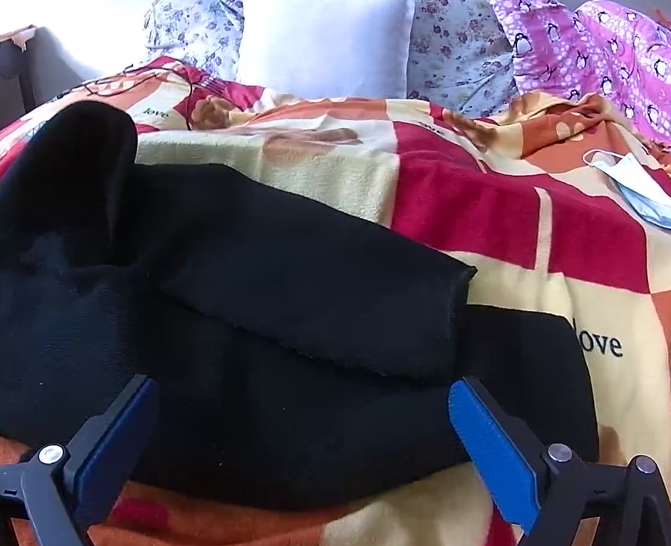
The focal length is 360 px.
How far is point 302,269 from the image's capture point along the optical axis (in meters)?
0.206

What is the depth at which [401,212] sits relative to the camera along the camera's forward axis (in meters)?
0.250

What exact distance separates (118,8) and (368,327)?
155.9 centimetres

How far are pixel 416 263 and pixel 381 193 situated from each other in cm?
6.5

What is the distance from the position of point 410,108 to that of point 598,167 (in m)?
0.328

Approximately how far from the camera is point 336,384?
164 mm

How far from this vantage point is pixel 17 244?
0.587ft

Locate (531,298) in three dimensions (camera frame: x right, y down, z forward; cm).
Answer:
(13.5, 1.7, 22.0)

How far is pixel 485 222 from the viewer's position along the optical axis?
244 mm

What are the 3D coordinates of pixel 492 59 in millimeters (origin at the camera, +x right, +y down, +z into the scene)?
(398, -520, 707)

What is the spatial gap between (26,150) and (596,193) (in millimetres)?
562

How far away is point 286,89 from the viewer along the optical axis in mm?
646

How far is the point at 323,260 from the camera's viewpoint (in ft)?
0.692

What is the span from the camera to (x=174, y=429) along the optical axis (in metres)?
0.135

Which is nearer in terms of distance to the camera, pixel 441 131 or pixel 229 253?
pixel 229 253

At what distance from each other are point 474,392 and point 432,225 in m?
0.163

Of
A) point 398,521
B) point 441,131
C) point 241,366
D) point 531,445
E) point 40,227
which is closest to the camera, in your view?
point 531,445

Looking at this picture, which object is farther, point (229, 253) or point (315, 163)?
point (315, 163)

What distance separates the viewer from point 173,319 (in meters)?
0.178

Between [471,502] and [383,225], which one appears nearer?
[471,502]

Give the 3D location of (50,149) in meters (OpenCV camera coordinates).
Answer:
(-0.202, -0.090, 0.185)

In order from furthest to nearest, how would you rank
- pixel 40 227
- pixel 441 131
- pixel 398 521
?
pixel 441 131, pixel 40 227, pixel 398 521

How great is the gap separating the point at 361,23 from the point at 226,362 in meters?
0.727
